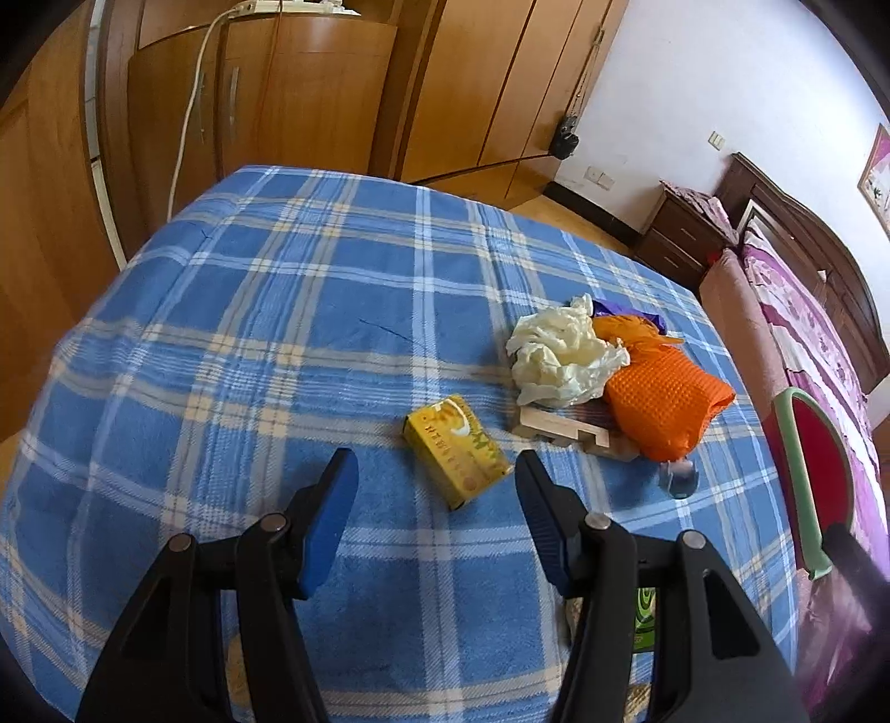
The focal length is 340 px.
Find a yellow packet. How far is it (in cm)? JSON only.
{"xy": [443, 432], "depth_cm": 13.1}
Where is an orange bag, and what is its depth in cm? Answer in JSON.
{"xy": [662, 400], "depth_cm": 14.5}
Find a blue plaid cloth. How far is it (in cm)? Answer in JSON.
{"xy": [279, 327], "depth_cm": 16.0}
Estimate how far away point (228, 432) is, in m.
0.122
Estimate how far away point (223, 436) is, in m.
0.120
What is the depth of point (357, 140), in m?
0.611
